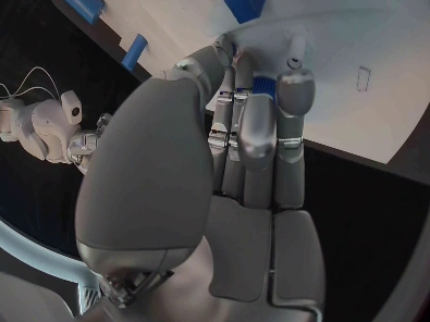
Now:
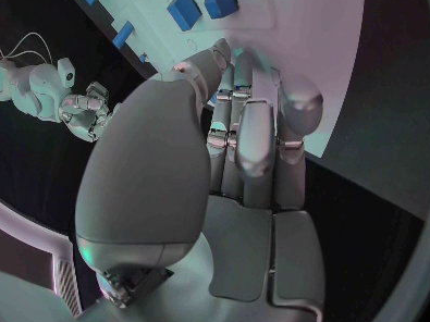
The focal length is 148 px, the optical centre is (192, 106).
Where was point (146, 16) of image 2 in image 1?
[162, 23]
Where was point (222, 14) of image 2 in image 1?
out of view
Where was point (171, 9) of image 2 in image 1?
out of view
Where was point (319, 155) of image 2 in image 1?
[382, 160]
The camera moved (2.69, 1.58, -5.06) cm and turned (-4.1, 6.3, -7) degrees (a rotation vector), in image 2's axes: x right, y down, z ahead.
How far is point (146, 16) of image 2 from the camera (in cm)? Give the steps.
Match in image 1: (162, 23)
Lens distortion: too large to triangulate
Estimated depth ≈ 18.4 cm
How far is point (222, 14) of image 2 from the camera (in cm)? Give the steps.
Match in image 1: out of view, so can't triangulate
Estimated depth ≈ 7.7 cm
